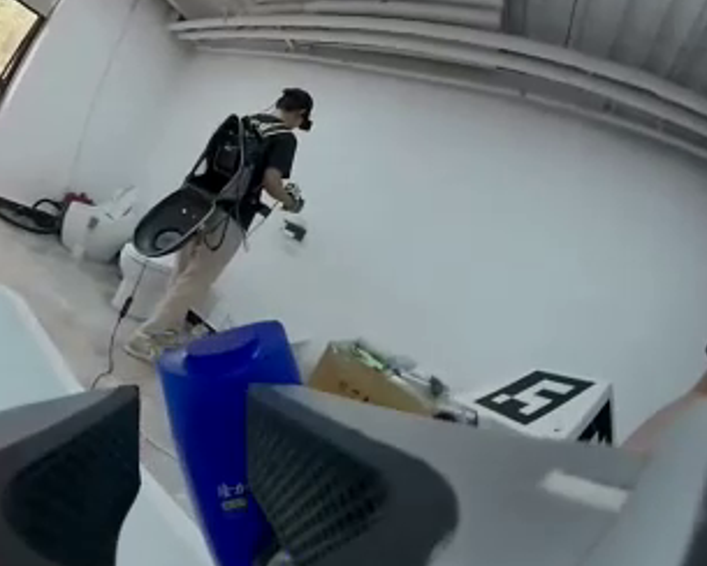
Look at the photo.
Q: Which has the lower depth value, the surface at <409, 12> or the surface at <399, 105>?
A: Looks like the surface at <409, 12>.
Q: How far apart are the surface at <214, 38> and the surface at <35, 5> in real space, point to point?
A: Approximately 6.0 feet.
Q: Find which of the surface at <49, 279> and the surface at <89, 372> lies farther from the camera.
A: I'd go with the surface at <49, 279>.
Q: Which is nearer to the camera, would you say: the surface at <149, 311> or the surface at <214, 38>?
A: The surface at <149, 311> is in front.
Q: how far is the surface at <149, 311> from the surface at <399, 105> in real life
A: roughly 8.1 feet
